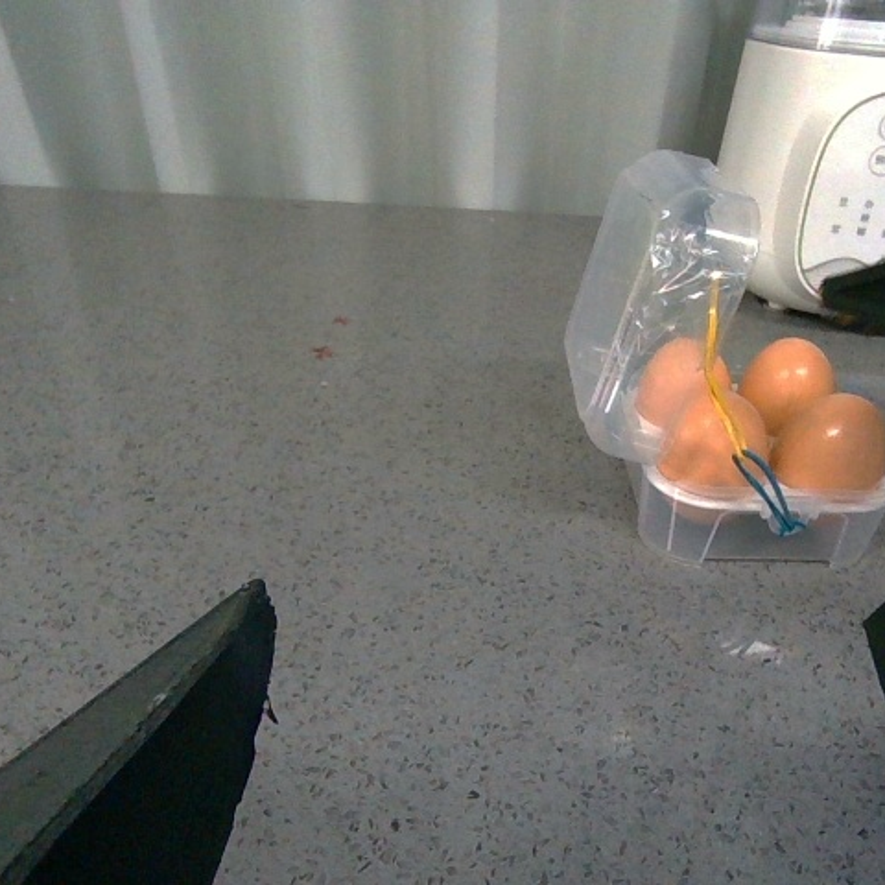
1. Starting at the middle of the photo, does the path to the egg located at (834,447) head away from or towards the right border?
towards
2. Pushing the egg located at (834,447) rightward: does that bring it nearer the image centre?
no
